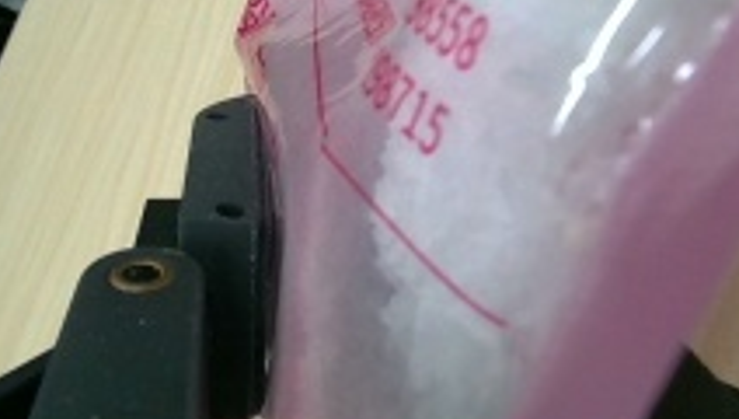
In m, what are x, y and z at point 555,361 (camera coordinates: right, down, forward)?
(0.014, 0.011, 0.061)

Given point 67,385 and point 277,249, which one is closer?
point 67,385

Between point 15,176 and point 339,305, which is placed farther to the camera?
point 15,176

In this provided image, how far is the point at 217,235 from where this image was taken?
0.086 m

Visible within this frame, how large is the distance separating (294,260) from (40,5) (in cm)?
44.3

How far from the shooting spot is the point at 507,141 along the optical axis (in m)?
0.065

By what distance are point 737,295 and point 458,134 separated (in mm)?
107

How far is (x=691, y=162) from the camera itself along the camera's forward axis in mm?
57

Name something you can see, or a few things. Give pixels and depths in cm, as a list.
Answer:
- bag (569,96): 6.2 cm

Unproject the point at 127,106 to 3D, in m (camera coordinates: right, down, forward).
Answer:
(-0.112, -0.047, 0.335)

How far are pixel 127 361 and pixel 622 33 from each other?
0.048 m

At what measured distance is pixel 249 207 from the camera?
8.9 cm

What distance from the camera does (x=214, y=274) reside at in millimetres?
86

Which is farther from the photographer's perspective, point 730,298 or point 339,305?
point 730,298

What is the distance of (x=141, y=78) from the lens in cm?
33.4

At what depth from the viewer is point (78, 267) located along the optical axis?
12.72 inches

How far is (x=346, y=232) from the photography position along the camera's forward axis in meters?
0.078
